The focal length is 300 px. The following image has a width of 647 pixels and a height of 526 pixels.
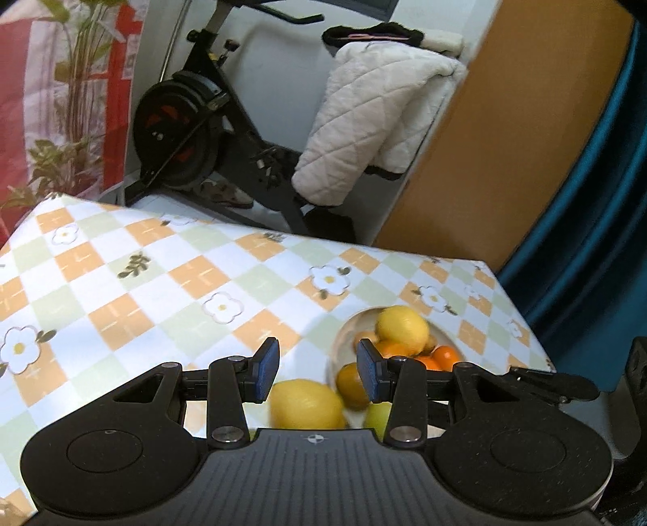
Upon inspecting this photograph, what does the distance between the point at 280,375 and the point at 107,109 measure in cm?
88.7

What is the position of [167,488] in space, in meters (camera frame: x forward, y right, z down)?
(0.040, -0.027, 0.040)

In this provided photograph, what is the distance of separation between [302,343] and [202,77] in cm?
101.2

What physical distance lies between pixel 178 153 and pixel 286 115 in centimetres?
47.5

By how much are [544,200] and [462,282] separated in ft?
0.976

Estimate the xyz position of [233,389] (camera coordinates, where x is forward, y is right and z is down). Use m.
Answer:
(0.084, -0.025, 0.034)

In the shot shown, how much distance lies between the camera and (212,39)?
76.7 centimetres

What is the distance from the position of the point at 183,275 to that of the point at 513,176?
0.645 m

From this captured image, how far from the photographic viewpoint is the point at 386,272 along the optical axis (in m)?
0.470

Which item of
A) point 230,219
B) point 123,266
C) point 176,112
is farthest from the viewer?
point 230,219

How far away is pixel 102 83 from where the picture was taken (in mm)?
553

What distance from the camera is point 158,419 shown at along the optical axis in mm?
61

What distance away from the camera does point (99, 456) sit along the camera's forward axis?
4.3 cm

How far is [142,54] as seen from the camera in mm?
865

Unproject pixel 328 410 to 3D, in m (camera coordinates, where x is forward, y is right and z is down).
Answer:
(0.220, 0.009, 0.106)

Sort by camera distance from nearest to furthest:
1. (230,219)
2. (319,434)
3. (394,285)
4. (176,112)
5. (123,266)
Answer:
(319,434), (123,266), (394,285), (176,112), (230,219)

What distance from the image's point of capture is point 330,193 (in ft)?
2.584

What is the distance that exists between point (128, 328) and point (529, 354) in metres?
0.614

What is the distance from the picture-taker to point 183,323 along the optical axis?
285mm

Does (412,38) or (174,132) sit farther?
(174,132)

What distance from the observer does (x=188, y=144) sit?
1.004 metres

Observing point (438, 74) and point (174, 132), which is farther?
point (174, 132)

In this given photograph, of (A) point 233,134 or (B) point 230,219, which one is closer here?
(A) point 233,134
